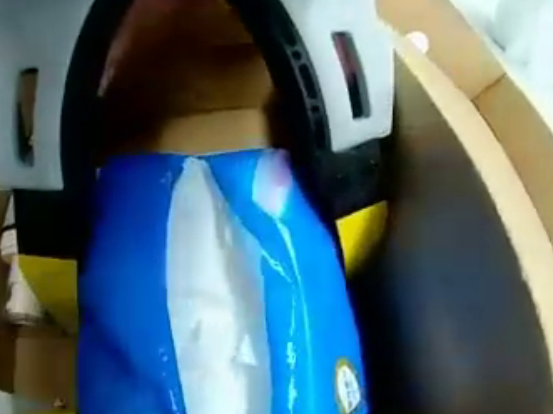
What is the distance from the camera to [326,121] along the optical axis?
0.099 meters

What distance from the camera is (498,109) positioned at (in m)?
0.207

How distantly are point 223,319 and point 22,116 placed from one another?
0.078 meters

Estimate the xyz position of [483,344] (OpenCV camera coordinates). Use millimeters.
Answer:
(53, 32, 72)

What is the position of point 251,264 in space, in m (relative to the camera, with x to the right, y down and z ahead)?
(-0.007, 0.016, 0.094)

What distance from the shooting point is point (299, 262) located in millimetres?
99

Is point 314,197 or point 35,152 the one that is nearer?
point 35,152

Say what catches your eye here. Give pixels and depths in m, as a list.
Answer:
- box (513, 306): 0.063 m

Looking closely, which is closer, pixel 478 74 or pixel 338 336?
pixel 338 336

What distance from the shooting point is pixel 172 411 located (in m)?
0.065

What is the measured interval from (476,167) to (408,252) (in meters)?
0.043

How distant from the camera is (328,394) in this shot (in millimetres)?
78

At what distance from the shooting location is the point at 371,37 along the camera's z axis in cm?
9.0

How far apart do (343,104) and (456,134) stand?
33mm

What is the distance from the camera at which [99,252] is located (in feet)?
0.309

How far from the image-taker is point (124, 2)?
0.078 m

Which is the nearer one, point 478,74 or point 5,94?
point 5,94

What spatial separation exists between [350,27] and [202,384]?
98mm
